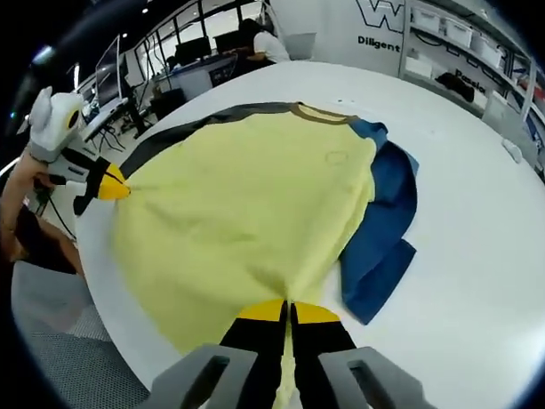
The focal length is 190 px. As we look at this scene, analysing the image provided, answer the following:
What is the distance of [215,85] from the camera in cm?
168.9

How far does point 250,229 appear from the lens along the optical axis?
0.568ft

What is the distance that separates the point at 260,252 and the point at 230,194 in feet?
0.280

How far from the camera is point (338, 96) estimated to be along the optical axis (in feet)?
1.297

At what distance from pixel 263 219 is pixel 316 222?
52 millimetres

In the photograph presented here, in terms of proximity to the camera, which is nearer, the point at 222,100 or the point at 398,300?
the point at 398,300

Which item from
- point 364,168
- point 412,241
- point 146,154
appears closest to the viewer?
point 412,241

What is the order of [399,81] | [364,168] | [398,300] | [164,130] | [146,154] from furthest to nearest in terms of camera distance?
[399,81] → [164,130] → [146,154] → [364,168] → [398,300]

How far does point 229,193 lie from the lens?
8.32 inches

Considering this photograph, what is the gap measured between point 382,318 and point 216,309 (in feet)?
0.457

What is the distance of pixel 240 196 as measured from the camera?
0.205 metres

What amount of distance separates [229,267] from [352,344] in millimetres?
119

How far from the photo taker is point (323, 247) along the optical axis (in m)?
0.137

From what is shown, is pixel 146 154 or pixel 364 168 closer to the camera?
pixel 364 168

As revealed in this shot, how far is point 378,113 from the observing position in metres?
0.328

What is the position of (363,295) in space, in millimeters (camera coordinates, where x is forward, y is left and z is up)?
(128, -74, -75)

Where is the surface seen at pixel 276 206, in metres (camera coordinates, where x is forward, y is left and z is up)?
(0.189, -0.004, -0.002)

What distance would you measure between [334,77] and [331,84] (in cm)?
11.3

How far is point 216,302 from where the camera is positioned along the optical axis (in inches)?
5.23

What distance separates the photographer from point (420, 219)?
16.6 cm

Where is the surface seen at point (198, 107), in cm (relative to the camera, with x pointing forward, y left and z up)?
(46.9, 22.0, 28.9)

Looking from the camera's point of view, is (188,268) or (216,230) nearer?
(188,268)

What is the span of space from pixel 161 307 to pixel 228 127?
0.300 m
